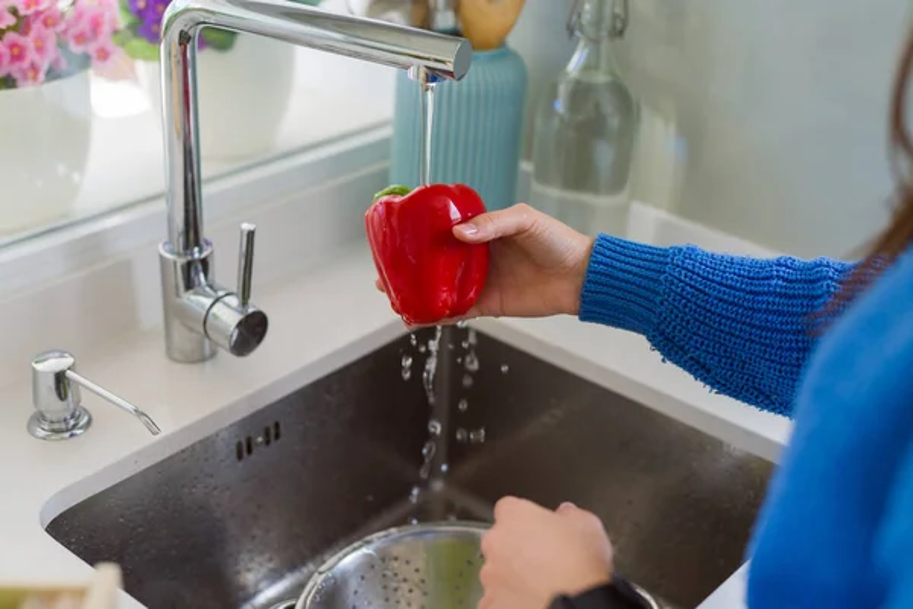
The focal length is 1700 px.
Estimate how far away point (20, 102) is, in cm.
132.5
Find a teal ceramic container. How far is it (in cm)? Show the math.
Position in the image: (466, 128)
Endpoints: (414, 184), (524, 64)
Size in the image = sqrt((524 - 414)**2 + (184 - 64)**2) = 163 px
Real size ~ 14.2 cm
Distance from the camera = focal length * real size / size in the image = 1700 * 14.2 / 163 = 148.1 cm
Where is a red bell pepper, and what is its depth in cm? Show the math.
Position in the image: (426, 250)
Endpoints: (414, 189), (442, 318)
Size in the image = sqrt((442 - 414)**2 + (318 - 189)**2) = 132 px
Real size ~ 9.4 cm
Distance from the camera = focal length * real size / size in the image = 1700 * 9.4 / 132 = 121.1 cm
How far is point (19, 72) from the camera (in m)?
1.311
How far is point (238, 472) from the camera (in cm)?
135.6
